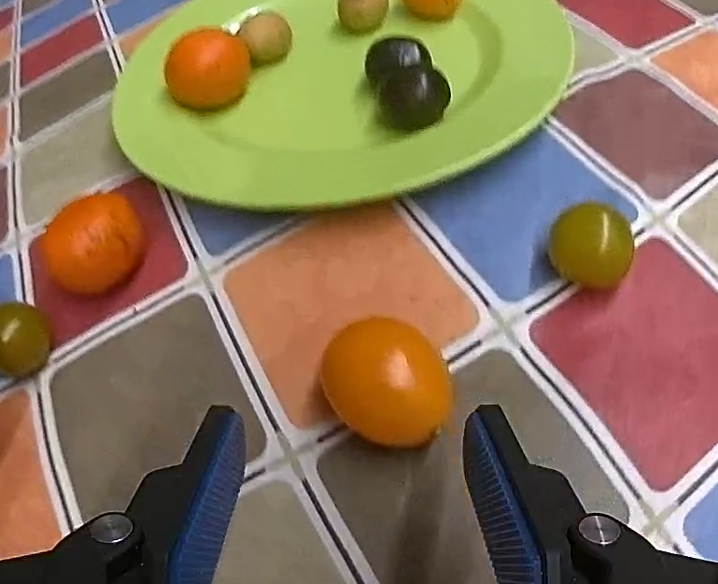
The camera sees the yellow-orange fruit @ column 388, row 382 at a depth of 14.4 centimeters.
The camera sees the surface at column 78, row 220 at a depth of 18.6 centimeters.
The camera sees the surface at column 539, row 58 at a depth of 22.4 centimeters.
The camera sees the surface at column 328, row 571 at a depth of 14.1 centimeters.
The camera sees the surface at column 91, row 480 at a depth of 16.3 centimeters.
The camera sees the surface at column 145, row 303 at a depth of 20.0 centimeters.
